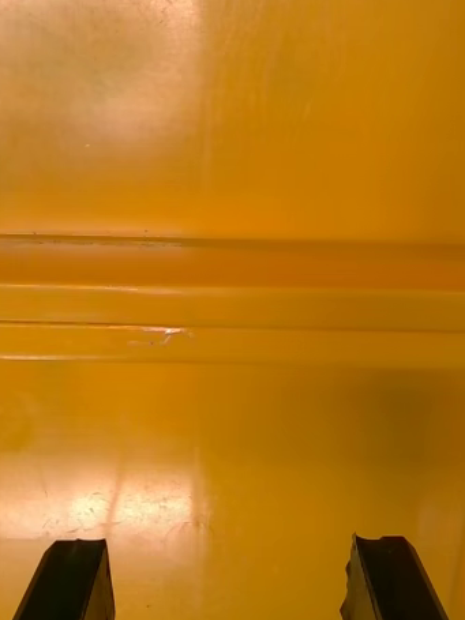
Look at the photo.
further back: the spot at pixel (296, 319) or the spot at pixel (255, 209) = spot at pixel (255, 209)
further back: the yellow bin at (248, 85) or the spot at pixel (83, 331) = yellow bin at (248, 85)
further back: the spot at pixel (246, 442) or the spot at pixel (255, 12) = spot at pixel (246, 442)
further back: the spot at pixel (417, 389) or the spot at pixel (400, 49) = spot at pixel (417, 389)
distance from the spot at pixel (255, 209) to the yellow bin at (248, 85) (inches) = 2
